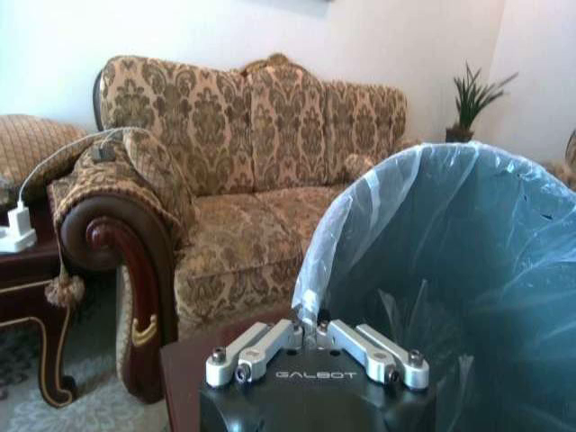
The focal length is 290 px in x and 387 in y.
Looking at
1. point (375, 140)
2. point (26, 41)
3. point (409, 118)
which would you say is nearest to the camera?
point (26, 41)

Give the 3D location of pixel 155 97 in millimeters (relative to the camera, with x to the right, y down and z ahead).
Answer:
(-668, -440, 1422)

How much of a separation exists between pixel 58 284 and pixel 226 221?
621mm

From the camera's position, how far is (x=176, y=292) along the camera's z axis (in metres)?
1.066

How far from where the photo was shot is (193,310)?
108.2cm

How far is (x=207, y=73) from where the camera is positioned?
5.094 feet

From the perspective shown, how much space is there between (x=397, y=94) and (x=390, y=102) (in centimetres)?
10.3

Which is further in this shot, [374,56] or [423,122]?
[423,122]

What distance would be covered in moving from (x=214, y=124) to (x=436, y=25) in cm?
220.6

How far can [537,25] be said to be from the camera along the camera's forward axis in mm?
2794

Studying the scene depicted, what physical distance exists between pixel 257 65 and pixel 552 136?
283.3 centimetres

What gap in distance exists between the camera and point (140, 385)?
110.2 centimetres

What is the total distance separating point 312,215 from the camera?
1456mm

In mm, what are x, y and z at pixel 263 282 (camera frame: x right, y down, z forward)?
(-117, 196, 1190)

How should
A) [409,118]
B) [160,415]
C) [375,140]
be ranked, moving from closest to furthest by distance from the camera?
[160,415] → [375,140] → [409,118]

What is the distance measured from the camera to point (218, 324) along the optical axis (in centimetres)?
109.1

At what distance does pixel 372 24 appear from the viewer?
7.480 ft

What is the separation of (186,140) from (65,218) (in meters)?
0.714

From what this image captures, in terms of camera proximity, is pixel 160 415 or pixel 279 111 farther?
pixel 279 111

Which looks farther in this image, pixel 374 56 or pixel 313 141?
pixel 374 56

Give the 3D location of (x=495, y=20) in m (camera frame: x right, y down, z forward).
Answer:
(2.104, -1.531, 3.006)

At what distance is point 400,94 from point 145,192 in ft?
6.228

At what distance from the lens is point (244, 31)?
1.841m
